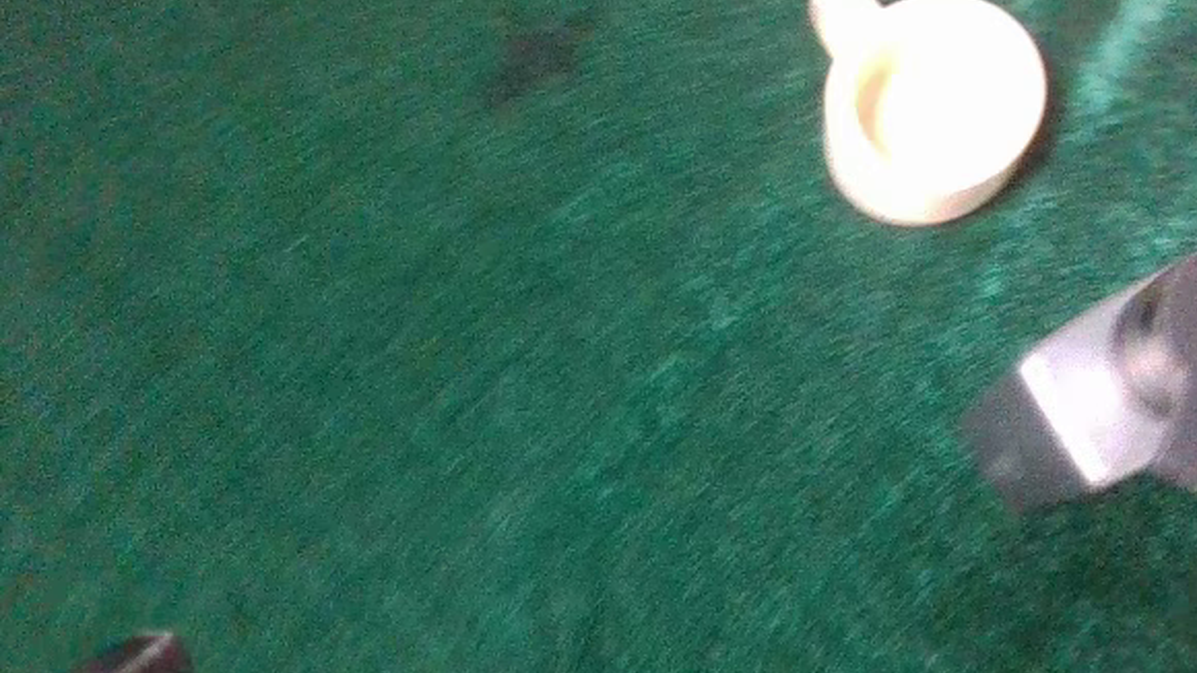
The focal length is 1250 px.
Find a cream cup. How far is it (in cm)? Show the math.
Position in the image: (933, 102)
Opposite edges: (822, 103), (1047, 103)
Span in the image = 1047 - 822 = 225 px
Physical span ≈ 6.3 cm
Depth = focal length × physical span / span in the image = 1250 × 6.3 / 225 = 35.0 cm
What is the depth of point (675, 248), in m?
0.39
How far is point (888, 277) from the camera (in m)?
0.38
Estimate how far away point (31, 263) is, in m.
0.40
